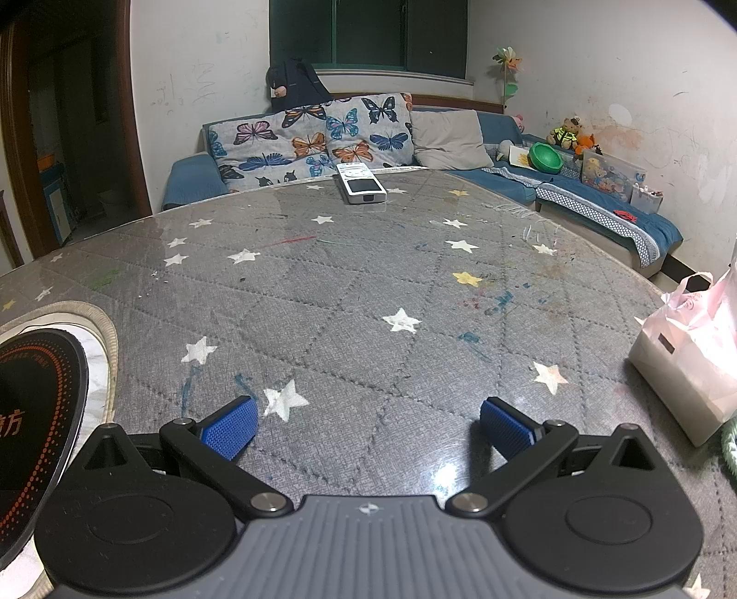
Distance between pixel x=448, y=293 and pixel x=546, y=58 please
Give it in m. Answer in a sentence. The segment joining pixel x=448, y=293 and pixel x=546, y=58 has a length of 3.53 m.
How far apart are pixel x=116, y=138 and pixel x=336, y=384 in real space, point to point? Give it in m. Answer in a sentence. The segment joining pixel x=116, y=138 and pixel x=336, y=384 has a length of 3.92 m.
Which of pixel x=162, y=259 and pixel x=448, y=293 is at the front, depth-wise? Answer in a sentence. Of pixel x=162, y=259 and pixel x=448, y=293, the one in front from the camera's view is pixel x=448, y=293.
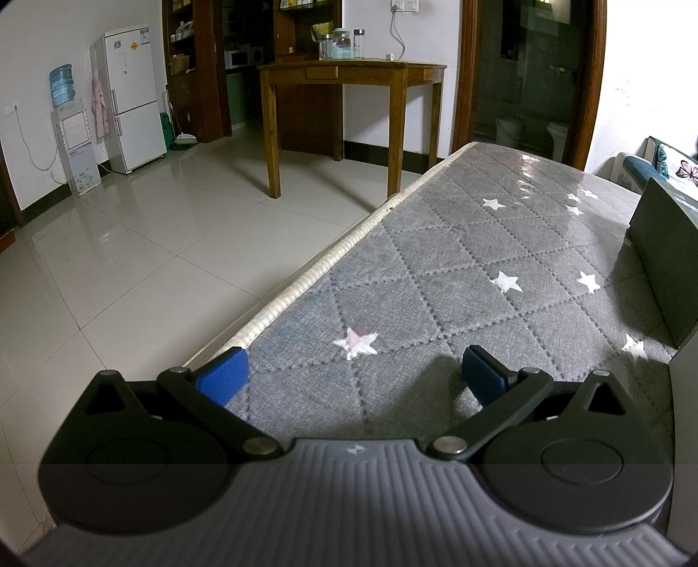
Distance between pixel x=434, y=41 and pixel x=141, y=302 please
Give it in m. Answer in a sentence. The segment joining pixel x=434, y=41 and pixel x=141, y=302 has a length of 2.12 m.
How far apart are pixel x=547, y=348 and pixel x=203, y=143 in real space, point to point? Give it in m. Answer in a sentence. The segment joining pixel x=547, y=348 and pixel x=203, y=143 has a length of 3.66 m.
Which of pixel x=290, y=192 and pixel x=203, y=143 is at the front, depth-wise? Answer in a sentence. Of pixel x=290, y=192 and pixel x=203, y=143, the one in front from the camera's view is pixel x=290, y=192.
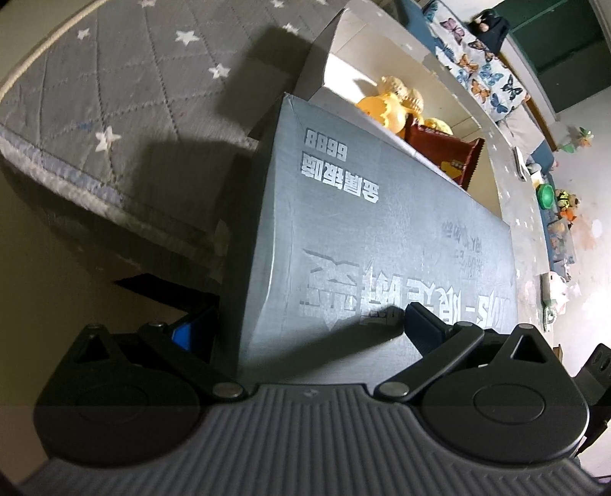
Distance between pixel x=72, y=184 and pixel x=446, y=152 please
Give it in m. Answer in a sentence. The segment joining pixel x=72, y=184 and pixel x=446, y=152 has a length of 0.33 m.
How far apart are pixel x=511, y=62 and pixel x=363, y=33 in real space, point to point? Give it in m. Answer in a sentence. The segment joining pixel x=511, y=62 and pixel x=363, y=33 has a length of 3.06 m.
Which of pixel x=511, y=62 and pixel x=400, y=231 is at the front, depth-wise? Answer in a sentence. Of pixel x=511, y=62 and pixel x=400, y=231, the one in front from the camera's view is pixel x=400, y=231.
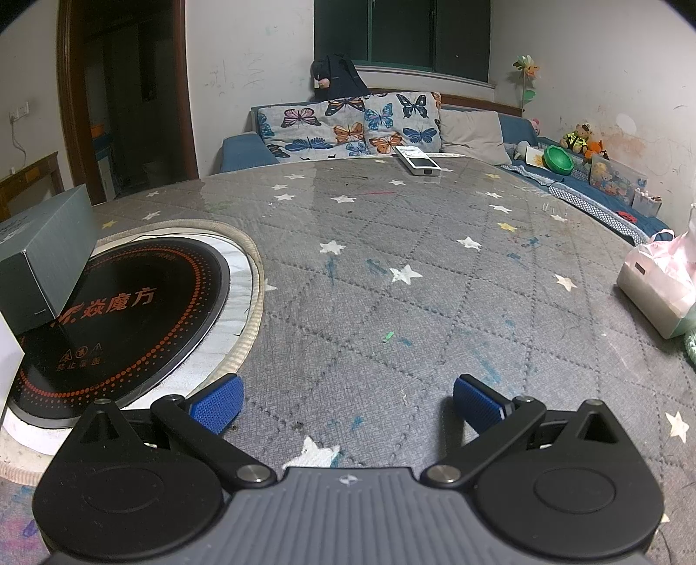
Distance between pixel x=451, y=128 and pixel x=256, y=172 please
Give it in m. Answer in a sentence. The segment joining pixel x=451, y=128 and pixel x=256, y=172 has a length of 2.03 m.
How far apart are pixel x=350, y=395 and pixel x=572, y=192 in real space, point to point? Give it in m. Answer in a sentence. The segment joining pixel x=350, y=395 and pixel x=572, y=192 has a length of 2.21 m.
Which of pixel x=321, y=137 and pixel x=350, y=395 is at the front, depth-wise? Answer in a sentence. Of pixel x=321, y=137 and pixel x=350, y=395, the one in front from the camera's view is pixel x=350, y=395.
